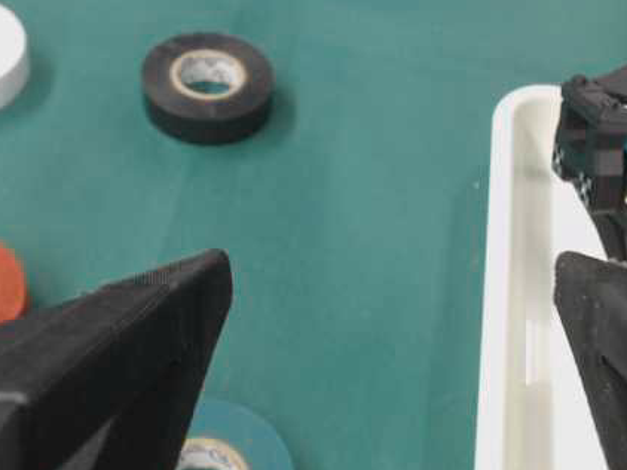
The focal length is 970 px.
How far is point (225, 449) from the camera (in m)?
0.36
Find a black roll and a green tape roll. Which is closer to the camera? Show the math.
Black roll: at (189, 113), depth ≈ 46.2 cm
Green tape roll: at (235, 443), depth ≈ 36.0 cm
Depths: 36.0 < 46.2
Closer: green tape roll
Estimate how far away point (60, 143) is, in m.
0.46
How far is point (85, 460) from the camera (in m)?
0.12
